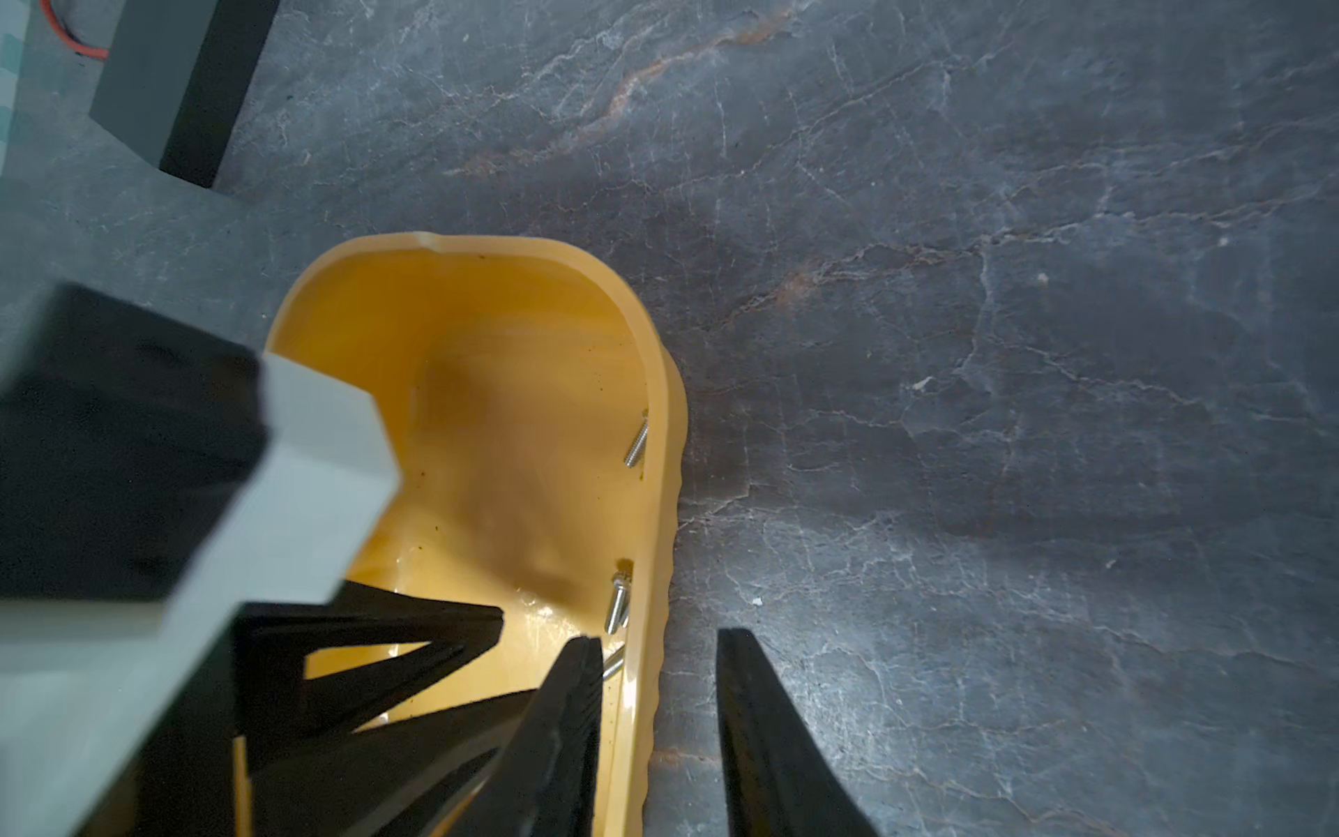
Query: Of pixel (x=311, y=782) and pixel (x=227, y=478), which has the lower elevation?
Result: Pixel (x=311, y=782).
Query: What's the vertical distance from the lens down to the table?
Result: Around 0.188 m.
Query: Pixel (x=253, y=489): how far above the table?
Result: Around 0.139 m.
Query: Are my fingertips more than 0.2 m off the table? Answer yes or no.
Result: No.
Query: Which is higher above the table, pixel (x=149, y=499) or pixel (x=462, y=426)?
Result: Pixel (x=149, y=499).
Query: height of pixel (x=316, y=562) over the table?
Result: Around 0.128 m.
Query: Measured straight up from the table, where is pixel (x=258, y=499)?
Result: Around 0.138 m.
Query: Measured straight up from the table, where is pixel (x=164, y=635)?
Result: Around 0.140 m.
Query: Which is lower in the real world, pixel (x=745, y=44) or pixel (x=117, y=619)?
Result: Pixel (x=745, y=44).
